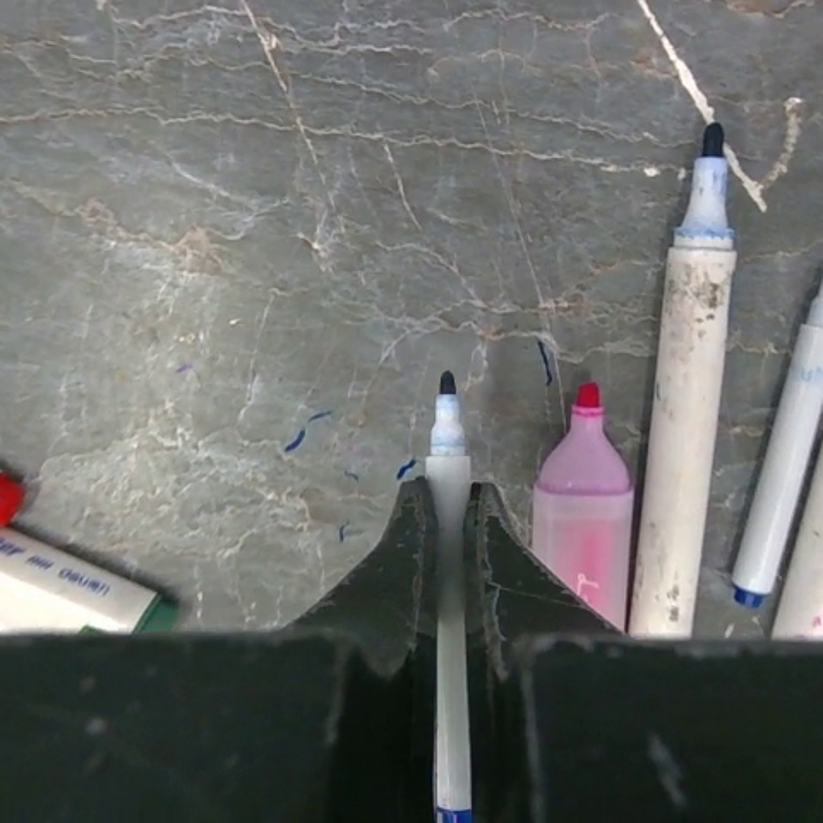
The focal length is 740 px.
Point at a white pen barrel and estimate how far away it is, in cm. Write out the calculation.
Position in the image: (696, 266)
Edges: (649, 434), (714, 441)
Size in the image = sqrt((714 - 649)^2 + (441 - 434)^2) = 65 px
Actual size ≈ 1.4 cm
Distance from the camera = focal length * actual size / size in the image = 740 * 1.4 / 65 = 15.9 cm
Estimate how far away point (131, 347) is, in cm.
17.5
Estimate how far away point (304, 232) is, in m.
0.17
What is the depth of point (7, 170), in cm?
16.5
